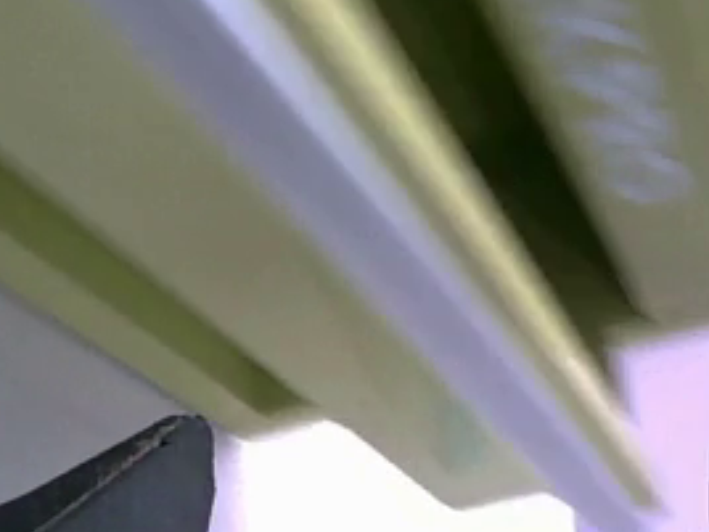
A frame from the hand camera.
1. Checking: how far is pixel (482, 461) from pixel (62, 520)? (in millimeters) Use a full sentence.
Pixel (62, 520) lies at a distance from pixel (482, 461) of about 171 mm.
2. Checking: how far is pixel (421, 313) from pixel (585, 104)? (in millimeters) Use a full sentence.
Pixel (585, 104) lies at a distance from pixel (421, 313) of about 75 mm.
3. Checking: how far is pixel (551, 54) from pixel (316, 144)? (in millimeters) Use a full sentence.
Pixel (316, 144) lies at a distance from pixel (551, 54) of about 90 mm.
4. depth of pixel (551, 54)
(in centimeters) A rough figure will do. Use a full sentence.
In this image, the depth of pixel (551, 54) is roughly 21 cm.
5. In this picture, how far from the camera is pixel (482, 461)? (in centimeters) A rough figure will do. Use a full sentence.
In camera coordinates, pixel (482, 461) has a depth of 26 cm.
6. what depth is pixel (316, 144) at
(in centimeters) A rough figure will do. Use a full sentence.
From the lens, pixel (316, 144) is about 13 cm away.
